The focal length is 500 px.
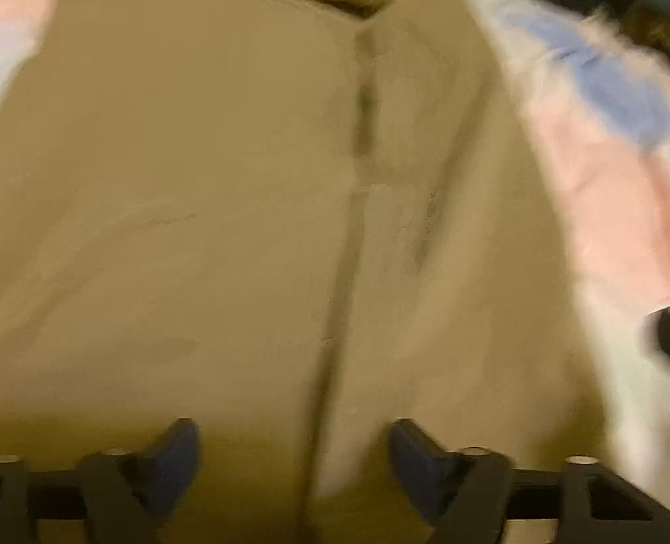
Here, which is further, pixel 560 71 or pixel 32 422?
pixel 560 71

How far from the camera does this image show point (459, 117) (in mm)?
309

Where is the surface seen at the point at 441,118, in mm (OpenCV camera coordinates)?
(69, -99, 301)

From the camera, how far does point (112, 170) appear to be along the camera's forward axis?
0.670 feet

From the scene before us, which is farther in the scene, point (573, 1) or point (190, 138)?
point (573, 1)

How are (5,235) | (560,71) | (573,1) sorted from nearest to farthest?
(5,235) → (560,71) → (573,1)

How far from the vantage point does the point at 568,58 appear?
471 mm

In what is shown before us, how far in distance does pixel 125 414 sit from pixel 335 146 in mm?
171

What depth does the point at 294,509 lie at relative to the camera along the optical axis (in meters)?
0.15

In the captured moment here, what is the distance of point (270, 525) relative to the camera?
0.14 metres

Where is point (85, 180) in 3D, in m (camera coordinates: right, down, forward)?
(-0.110, -0.042, 0.196)

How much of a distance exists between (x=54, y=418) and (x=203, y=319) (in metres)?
0.07

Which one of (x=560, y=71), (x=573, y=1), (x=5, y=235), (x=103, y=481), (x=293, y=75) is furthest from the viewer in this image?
(x=573, y=1)

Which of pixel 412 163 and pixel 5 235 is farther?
pixel 412 163

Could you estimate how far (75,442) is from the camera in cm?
14.3

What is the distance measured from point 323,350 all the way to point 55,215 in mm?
126

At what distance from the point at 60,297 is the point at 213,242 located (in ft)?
0.22

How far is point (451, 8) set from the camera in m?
0.42

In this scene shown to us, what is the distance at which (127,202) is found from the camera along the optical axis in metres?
0.20

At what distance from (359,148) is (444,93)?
0.11m

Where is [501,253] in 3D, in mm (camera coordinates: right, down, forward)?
(87, -11, 247)

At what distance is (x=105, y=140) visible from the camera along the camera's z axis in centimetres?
21.2

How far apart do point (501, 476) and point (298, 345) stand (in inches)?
4.42
